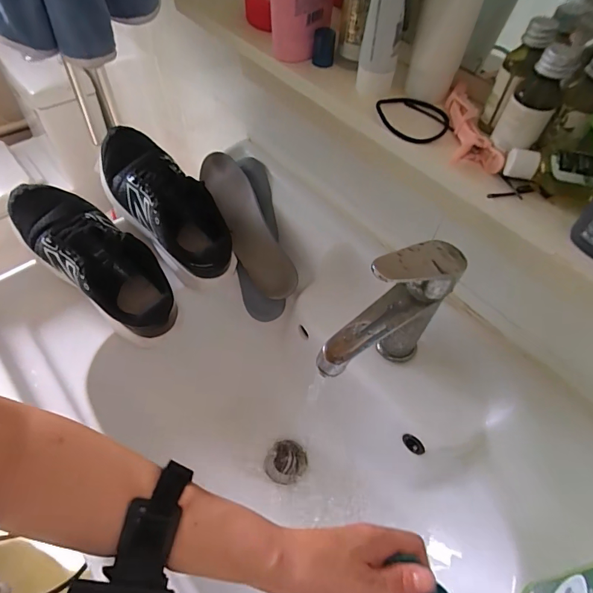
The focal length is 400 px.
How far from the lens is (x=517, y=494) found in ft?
1.582

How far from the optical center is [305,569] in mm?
284

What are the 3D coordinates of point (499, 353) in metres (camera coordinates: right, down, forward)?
(0.255, 0.072, 0.504)

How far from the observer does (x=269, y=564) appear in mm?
282

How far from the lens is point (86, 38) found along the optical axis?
42.4 cm

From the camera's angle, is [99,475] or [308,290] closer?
[99,475]

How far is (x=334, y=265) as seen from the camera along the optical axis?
568 millimetres

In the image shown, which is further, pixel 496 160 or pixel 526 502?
pixel 526 502

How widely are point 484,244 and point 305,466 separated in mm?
387

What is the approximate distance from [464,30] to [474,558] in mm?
547

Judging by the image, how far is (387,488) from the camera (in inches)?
22.11

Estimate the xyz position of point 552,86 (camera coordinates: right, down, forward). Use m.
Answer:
(0.164, -0.134, 0.256)

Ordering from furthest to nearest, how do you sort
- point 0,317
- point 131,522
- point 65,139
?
1. point 65,139
2. point 0,317
3. point 131,522

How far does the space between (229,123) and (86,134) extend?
397 mm

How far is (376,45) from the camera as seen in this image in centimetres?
31.4

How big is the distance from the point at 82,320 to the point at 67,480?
321 millimetres

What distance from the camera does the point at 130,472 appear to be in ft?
0.940

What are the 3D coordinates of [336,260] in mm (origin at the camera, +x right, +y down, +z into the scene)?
(56, -51, 566)

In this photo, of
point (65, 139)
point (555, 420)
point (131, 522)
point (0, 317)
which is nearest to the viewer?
point (131, 522)

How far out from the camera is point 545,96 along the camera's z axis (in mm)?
261

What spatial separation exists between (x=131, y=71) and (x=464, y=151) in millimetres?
1160

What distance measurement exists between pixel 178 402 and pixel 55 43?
1.505 feet

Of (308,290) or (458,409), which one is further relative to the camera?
(308,290)
